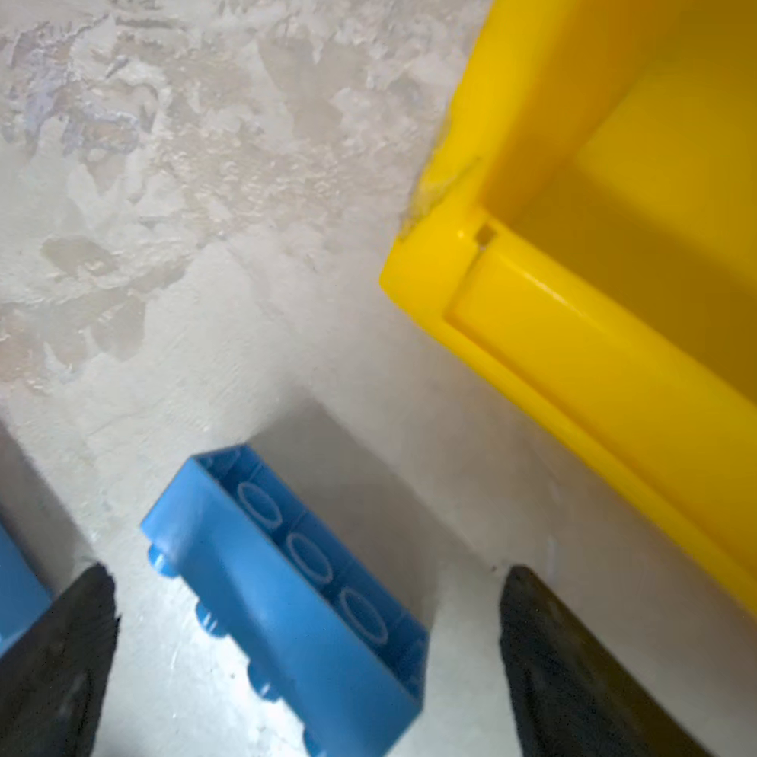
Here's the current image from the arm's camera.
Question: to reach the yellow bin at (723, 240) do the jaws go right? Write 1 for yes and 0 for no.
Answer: 1

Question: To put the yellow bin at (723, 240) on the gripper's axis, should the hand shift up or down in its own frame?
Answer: Up.

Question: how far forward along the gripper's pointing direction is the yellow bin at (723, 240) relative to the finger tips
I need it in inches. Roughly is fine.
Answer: 2 inches.

